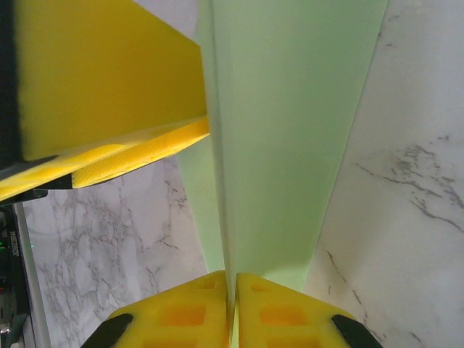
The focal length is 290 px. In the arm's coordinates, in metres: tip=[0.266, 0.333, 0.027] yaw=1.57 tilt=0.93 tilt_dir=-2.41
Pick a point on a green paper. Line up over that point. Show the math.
Green paper: at (286, 63)
Where the gripper would land: (261, 281)
Error right in the picture ~ 0.017 m
Error up in the picture ~ 0.079 m
Picture right, in the arm's axes = (cos(yaw), sin(yaw)) = (cos(1.57), sin(1.57)) = (0.001, 1.000)
Picture up, in the arm's axes = (-sin(yaw), cos(yaw)) = (-1.000, 0.001)
Move = error right * picture right + error up * picture up = 0.017 * (0.001, 1.000) + 0.079 * (-1.000, 0.001) = (-0.079, 0.017) m
New position = tip + move = (0.266, 0.333) + (-0.079, 0.017) = (0.187, 0.350) m
Length of the move = sqrt((-0.079)**2 + 0.017**2) = 0.081 m
Lined up already (within 0.02 m)? 0.081 >= 0.02, so no
